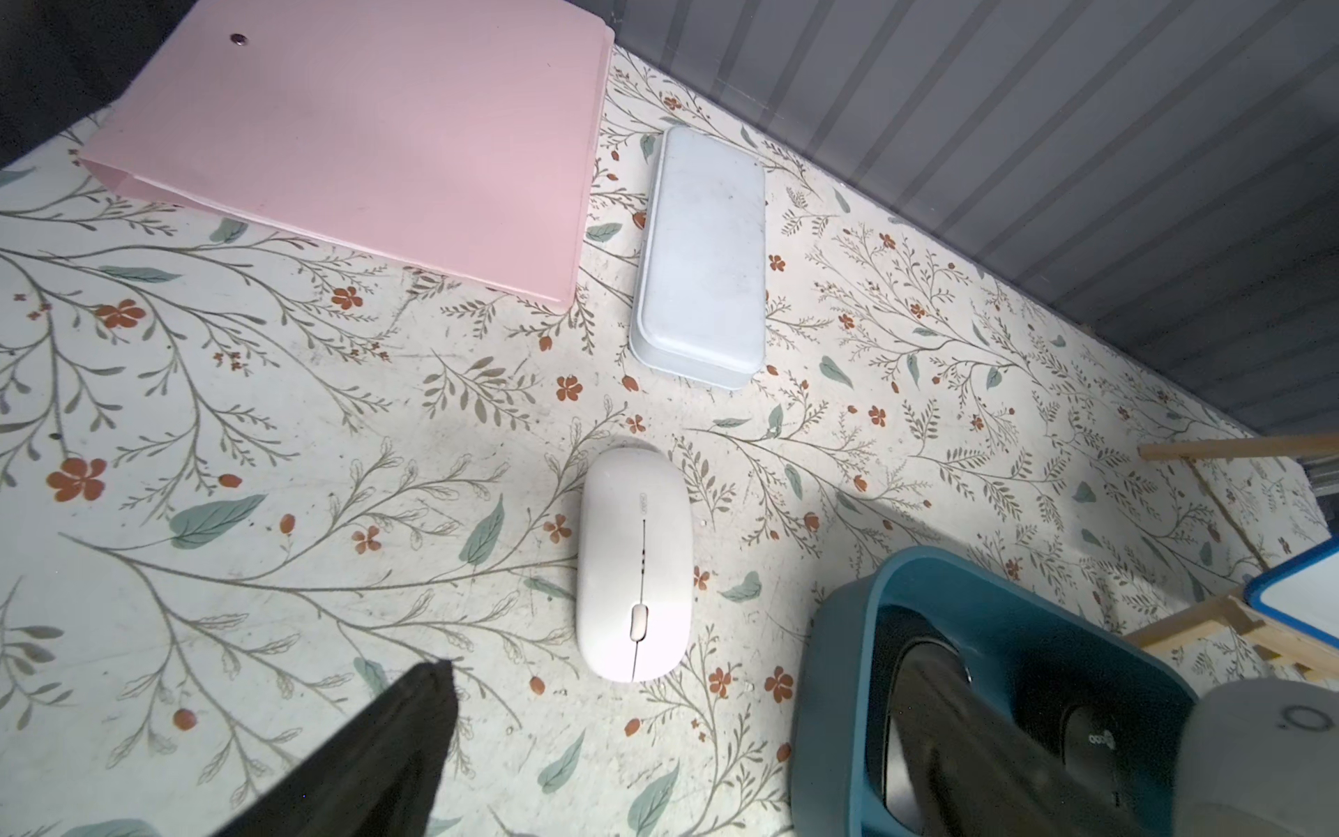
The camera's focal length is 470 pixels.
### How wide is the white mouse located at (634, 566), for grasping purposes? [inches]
2.3 in.

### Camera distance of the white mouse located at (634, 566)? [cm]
22.7 cm.

